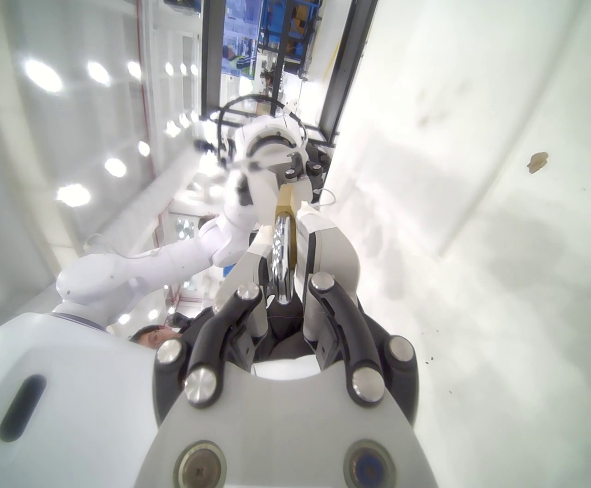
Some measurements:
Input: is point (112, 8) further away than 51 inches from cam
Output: Yes
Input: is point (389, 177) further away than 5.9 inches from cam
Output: Yes
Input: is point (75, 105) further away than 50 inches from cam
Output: Yes
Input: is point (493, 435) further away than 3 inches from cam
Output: Yes
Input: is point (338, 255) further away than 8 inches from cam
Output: No
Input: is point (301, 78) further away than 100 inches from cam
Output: Yes
